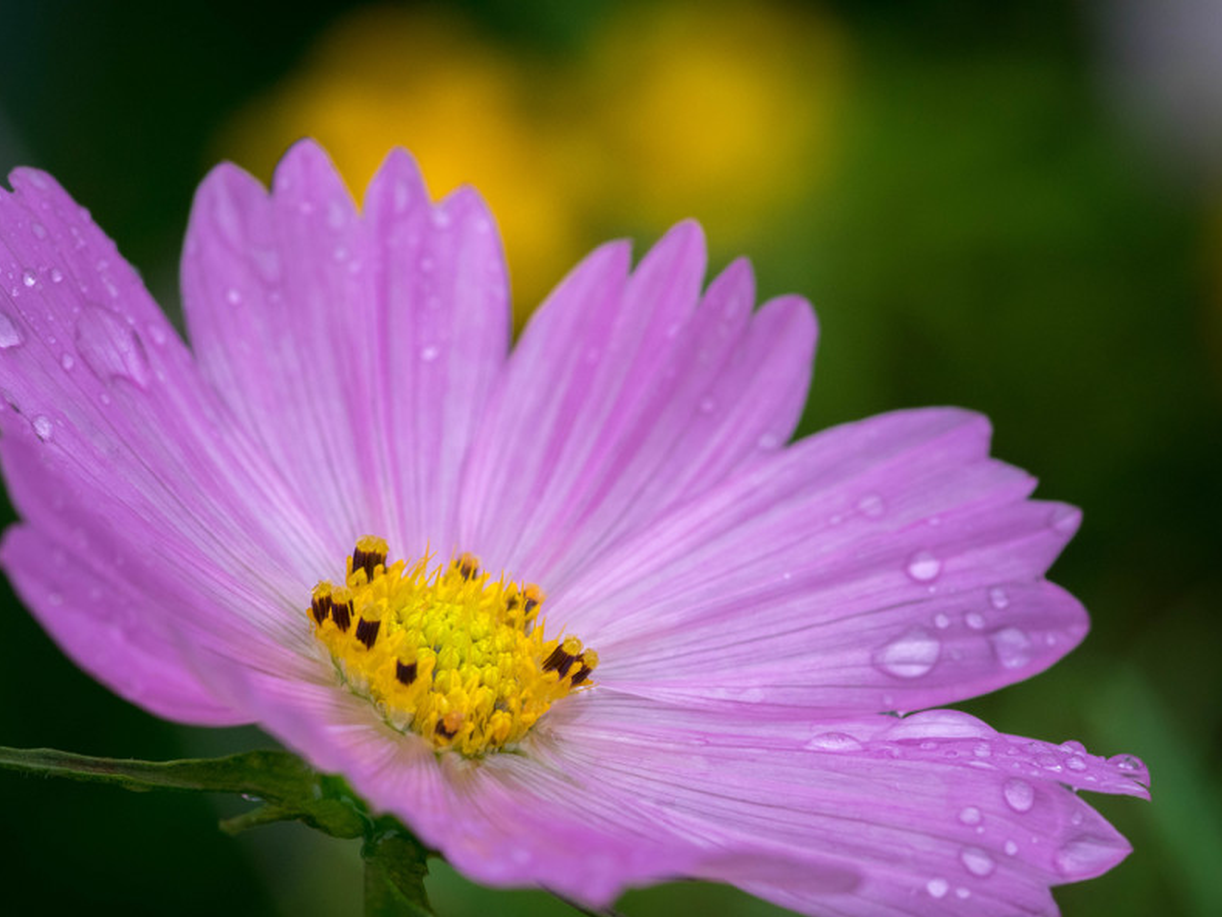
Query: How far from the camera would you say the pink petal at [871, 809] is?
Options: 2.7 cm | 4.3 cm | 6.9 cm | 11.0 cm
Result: 11.0 cm
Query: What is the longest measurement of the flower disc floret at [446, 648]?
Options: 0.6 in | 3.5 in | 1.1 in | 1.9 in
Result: 0.6 in
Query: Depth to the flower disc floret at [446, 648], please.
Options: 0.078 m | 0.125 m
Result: 0.125 m
